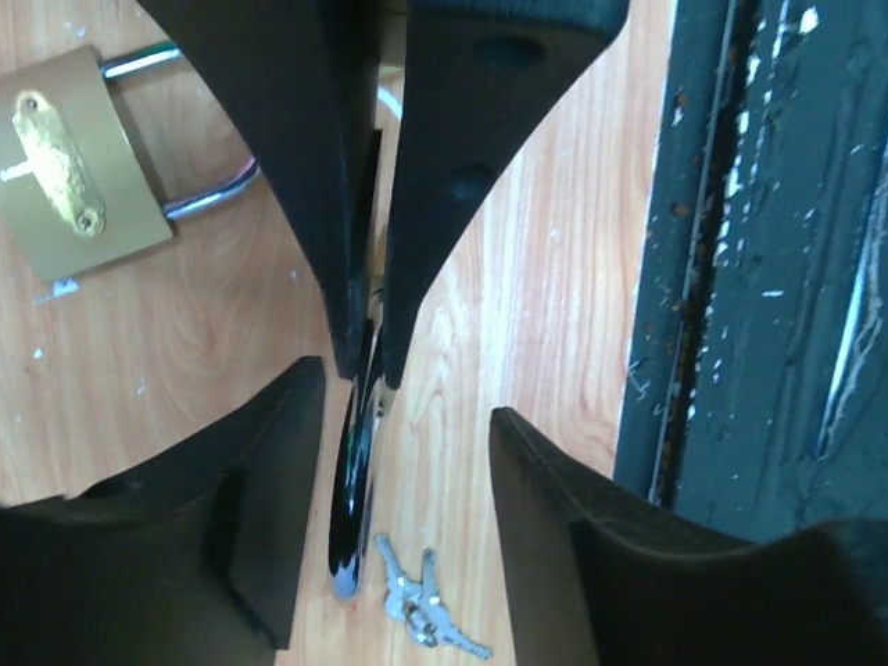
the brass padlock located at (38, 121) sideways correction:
left by 121 mm
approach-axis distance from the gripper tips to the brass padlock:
95 mm
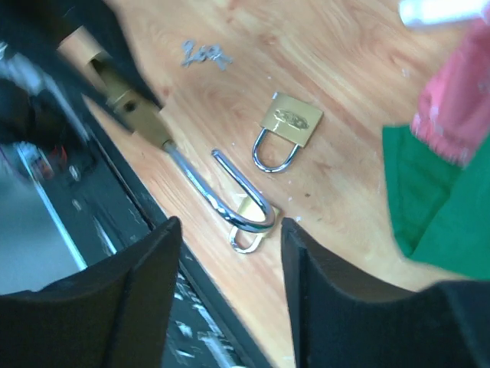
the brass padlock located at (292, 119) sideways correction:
right by 64 mm
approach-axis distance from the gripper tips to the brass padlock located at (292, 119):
245 mm
